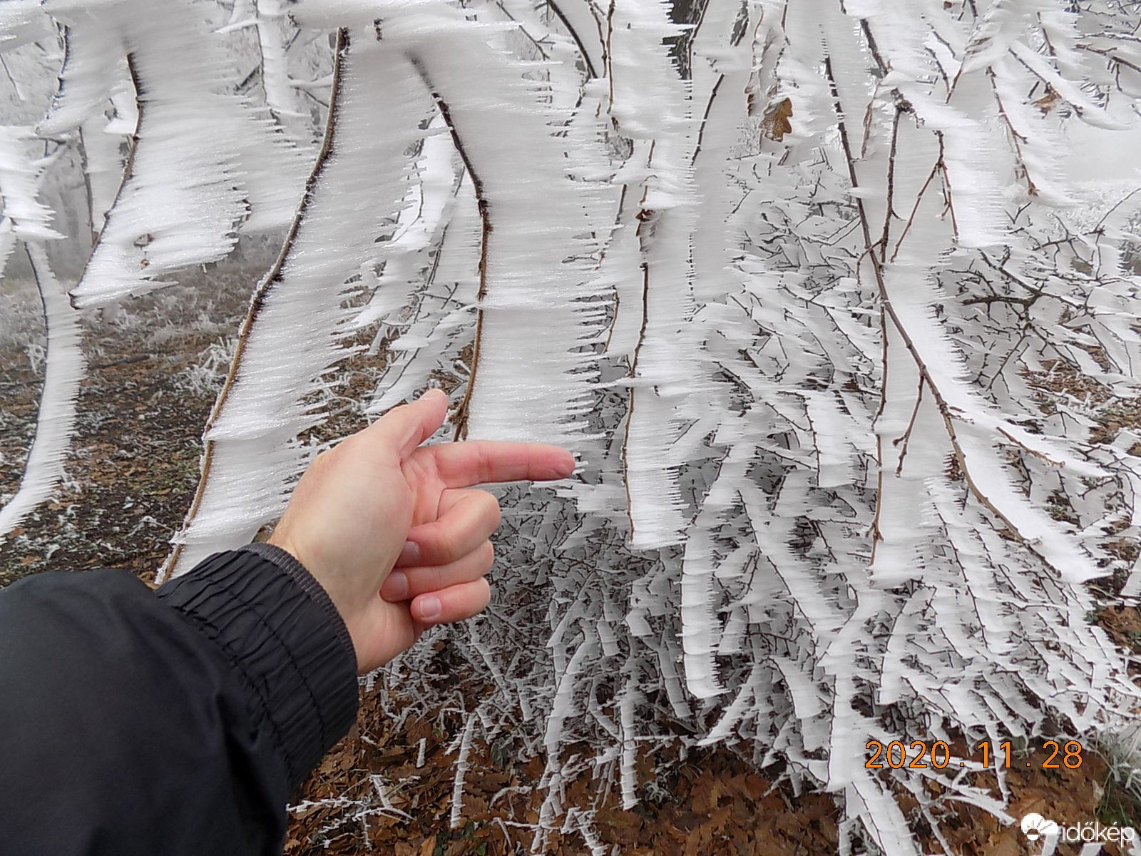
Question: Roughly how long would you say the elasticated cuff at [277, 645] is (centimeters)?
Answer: roughly 10.5 cm

